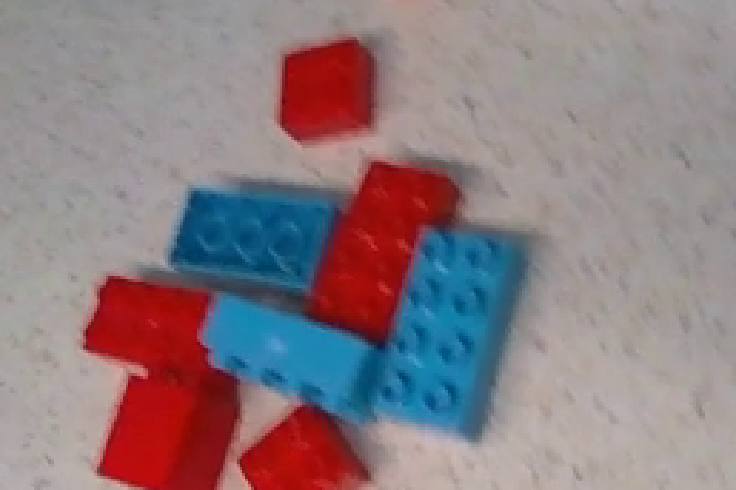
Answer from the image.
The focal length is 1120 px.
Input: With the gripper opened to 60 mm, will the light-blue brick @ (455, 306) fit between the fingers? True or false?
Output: True.
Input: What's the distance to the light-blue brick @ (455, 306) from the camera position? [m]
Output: Depth: 0.354 m.
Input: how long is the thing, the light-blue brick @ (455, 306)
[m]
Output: I make the light-blue brick @ (455, 306) about 0.063 m.
